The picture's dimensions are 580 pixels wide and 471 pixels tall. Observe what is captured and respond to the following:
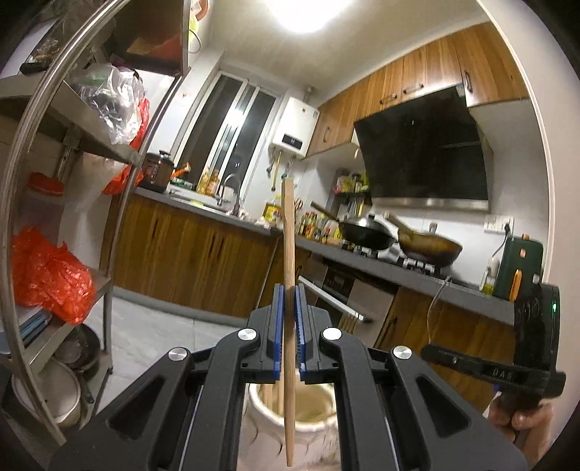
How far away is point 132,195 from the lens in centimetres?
117.6

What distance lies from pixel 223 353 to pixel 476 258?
118.7 cm

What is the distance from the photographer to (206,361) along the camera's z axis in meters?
0.068

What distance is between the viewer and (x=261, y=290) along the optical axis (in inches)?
62.66

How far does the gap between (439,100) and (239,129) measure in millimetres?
1834

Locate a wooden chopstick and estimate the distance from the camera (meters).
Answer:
(289, 254), 0.134 meters

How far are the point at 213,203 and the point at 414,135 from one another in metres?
1.615

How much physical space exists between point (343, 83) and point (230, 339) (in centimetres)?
230.6

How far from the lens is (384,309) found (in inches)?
24.72

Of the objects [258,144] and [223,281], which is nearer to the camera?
[223,281]

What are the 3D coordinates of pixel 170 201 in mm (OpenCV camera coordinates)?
(-739, -234, 1270)

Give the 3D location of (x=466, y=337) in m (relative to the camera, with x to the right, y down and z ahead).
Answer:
(0.423, 0.235, 0.360)

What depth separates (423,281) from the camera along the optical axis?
1.664ft

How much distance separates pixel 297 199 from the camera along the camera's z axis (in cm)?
202.3

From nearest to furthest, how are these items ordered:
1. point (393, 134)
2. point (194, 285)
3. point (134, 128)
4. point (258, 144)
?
1. point (134, 128)
2. point (393, 134)
3. point (194, 285)
4. point (258, 144)

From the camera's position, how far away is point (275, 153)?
205.2cm

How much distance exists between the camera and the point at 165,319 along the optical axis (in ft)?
4.159

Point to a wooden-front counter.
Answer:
(381, 261)

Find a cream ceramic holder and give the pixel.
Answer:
(315, 413)

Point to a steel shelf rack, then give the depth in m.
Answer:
(124, 204), 0.588 m

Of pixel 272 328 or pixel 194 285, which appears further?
pixel 194 285
